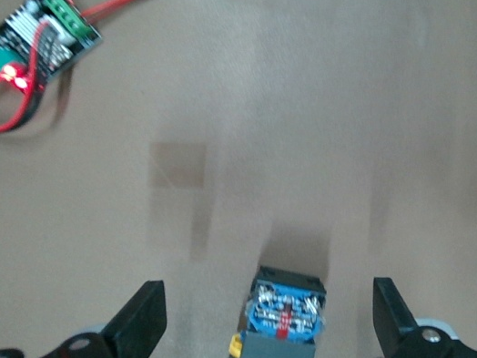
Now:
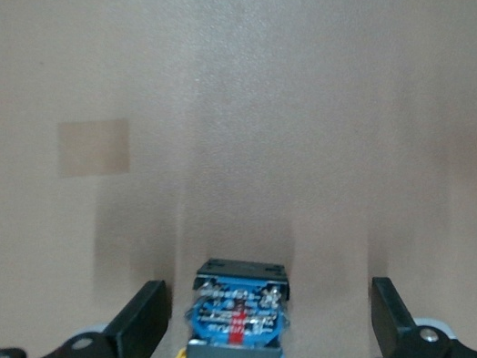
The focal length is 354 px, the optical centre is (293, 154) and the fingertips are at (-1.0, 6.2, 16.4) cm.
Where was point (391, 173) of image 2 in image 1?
[416, 211]
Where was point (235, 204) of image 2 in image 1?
[285, 223]
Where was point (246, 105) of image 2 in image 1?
[301, 142]
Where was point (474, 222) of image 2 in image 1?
out of view
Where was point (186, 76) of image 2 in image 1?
[254, 114]
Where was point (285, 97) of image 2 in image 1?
[334, 139]
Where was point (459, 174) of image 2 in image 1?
[473, 218]
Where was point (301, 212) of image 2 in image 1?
[338, 235]
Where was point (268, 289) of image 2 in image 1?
[310, 298]
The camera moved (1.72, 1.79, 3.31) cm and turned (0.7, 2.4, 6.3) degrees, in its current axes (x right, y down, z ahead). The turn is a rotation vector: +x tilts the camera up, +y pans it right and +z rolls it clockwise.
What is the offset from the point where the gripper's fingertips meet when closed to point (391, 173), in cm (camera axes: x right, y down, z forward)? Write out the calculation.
In image 1: (416, 211)
Lens distortion: small
Corrected for the turn = (416, 211) rotated by (-0.7, -2.4, -6.3) degrees = (405, 202)
Shift in y = 202 - 173 = 29 px
Pixels from centre = 202 - 154 = 48 px
Depth = (focal length × move down - pixels from centre × move ahead) / shift = (354 × 1.79 - 48 × 3.31) / 29 = (633.66 - 158.88) / 29 = 474.78 / 29 = 16.4 cm
Right of the camera = (x - centre x) × depth / focal length = (391 - 293) × 16.4 / 354 = 4.5 cm
Down from the camera = (y - centre y) × depth / focal length = (173 - 154) × 16.4 / 354 = 0.9 cm
Offset = (right, down, depth) - fingertips = (4.5, 0.9, 16.4) - (-1.0, 6.2, 16.4) = (5.5, -5.3, 0.0) cm
Is that point where the fingertips would close? no
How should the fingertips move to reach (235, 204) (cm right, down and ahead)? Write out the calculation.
In image 1: (285, 223)
Lens distortion: small
Corrected for the turn = (285, 223) rotated by (-0.7, -2.4, -6.3) degrees = (278, 229)
Shift in x = 278 - 235 = 43 px
Pixels from centre = 278 - 293 = -15 px
Depth = (focal length × move right - pixels from centre × move ahead) / shift = (354 × 1.72 - (-15) × 3.31) / 43 = (608.88 - (-49.65)) / 43 = 658.53 / 43 = 15.3 cm
Right of the camera = (x - centre x) × depth / focal length = (235 - 293) × 15.3 / 354 = -2.5 cm
Down from the camera = (y - centre y) × depth / focal length = (204 - 154) × 15.3 / 354 = 2.2 cm
Offset = (right, down, depth) - fingertips = (-2.5, 2.2, 15.3) - (-1.0, 6.2, 16.4) = (-1.5, -4.0, -1.1) cm
Is that point where the fingertips would close? no
